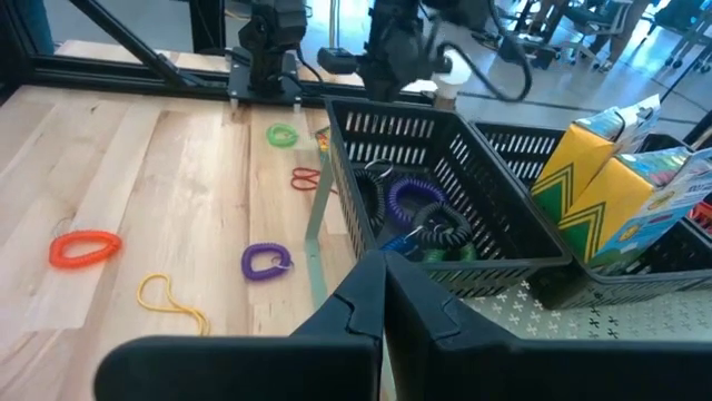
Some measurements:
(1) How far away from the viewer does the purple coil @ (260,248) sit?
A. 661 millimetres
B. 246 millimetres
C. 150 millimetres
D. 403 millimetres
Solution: D. 403 millimetres
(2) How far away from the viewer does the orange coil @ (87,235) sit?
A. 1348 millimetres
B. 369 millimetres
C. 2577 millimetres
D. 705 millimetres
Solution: B. 369 millimetres
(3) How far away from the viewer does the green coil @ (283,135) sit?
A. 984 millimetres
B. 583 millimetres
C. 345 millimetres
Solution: B. 583 millimetres
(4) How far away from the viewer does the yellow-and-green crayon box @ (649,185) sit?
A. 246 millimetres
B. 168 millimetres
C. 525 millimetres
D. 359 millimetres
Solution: B. 168 millimetres
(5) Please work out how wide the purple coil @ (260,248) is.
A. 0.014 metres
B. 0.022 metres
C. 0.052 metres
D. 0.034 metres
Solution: C. 0.052 metres
